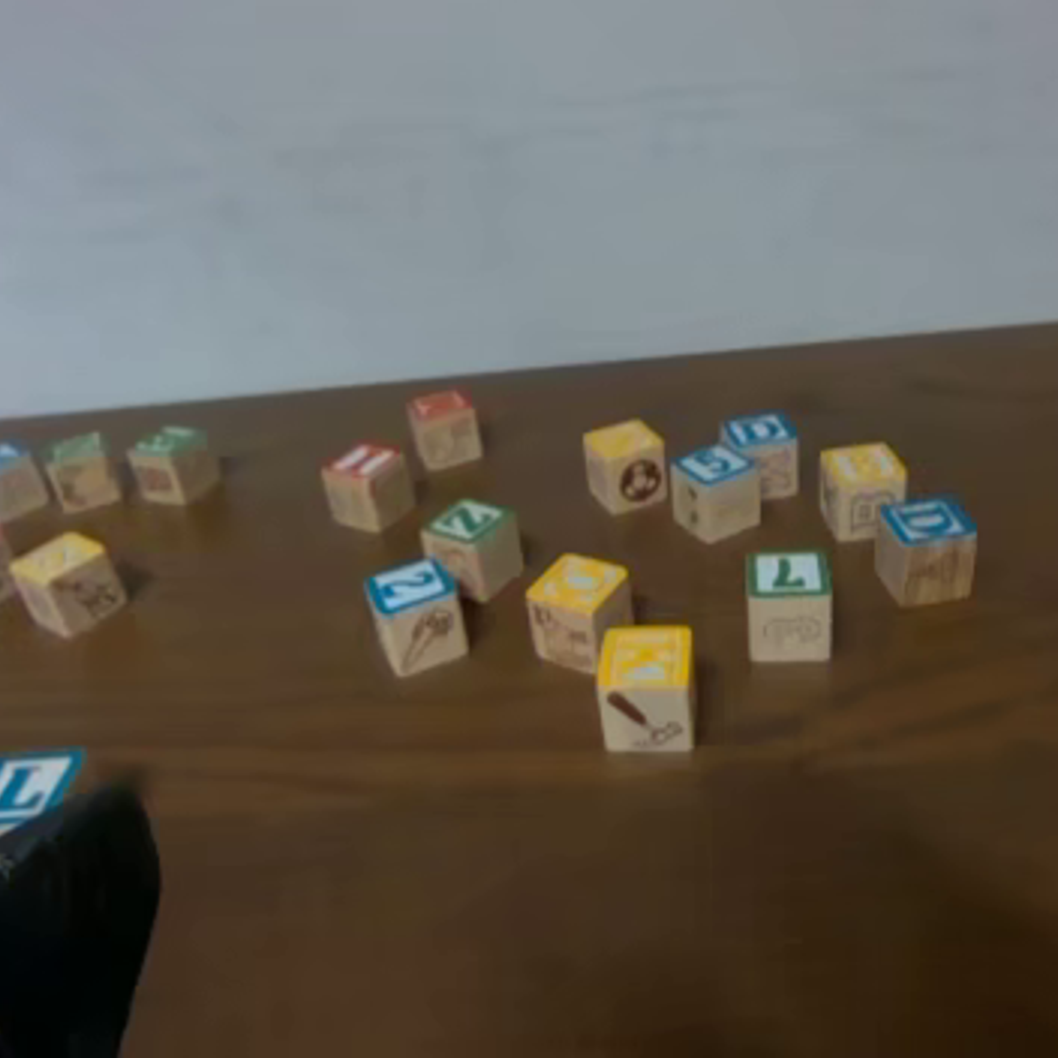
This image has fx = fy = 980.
Query: So how far away from us is the blue-edged cube at (924, 536) in this picture?
A: 0.375 m B: 0.172 m
Result: A
Query: Width of the blue-edged cube at (924, 536) please.
A: 0.078 m B: 0.018 m C: 0.038 m
Result: C
